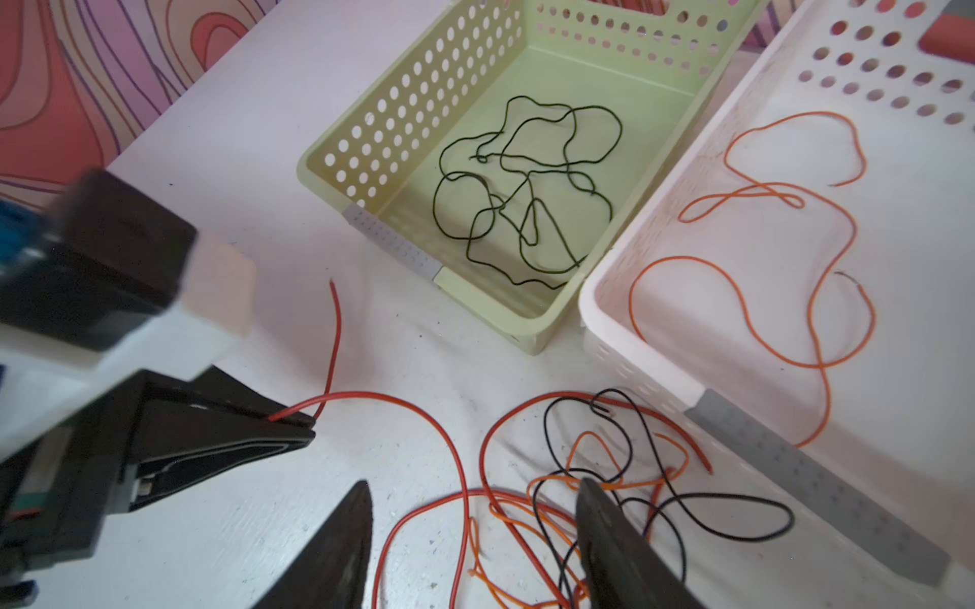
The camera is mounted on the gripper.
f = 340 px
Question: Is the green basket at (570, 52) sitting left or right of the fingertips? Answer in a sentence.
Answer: That's right.

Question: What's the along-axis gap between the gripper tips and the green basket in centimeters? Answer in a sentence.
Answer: The green basket is 35.1 centimeters ahead.

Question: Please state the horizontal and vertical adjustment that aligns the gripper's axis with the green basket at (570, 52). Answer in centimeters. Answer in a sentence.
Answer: Go 10.8 centimeters right and 14.5 centimeters up.

